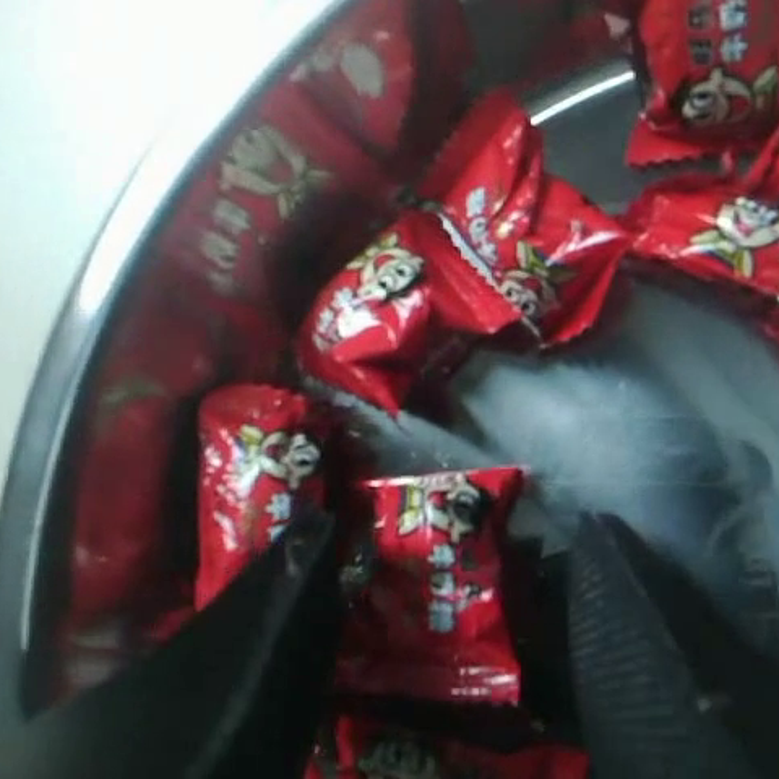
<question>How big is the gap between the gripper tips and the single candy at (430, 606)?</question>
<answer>Around 0.7 centimeters</answer>
